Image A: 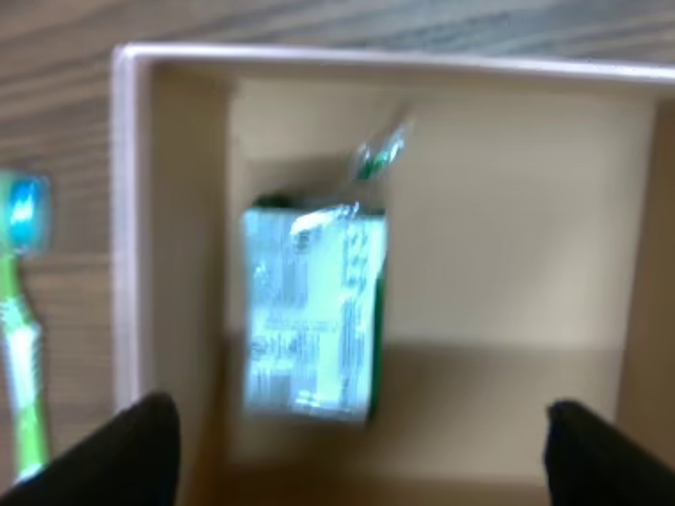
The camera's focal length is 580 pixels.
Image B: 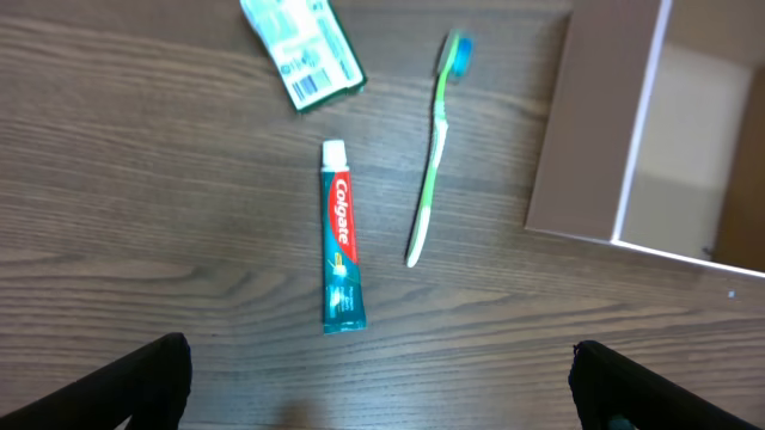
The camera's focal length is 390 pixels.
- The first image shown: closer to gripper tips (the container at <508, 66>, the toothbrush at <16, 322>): The container
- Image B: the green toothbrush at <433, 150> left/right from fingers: Right by 39 mm
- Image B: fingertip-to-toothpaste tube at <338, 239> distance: 194 mm
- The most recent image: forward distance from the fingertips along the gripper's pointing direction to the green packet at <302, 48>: 221 mm
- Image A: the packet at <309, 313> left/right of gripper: Left
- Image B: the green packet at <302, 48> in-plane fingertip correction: Left by 56 mm, up by 59 mm
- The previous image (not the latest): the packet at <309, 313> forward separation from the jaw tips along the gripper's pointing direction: 122 mm
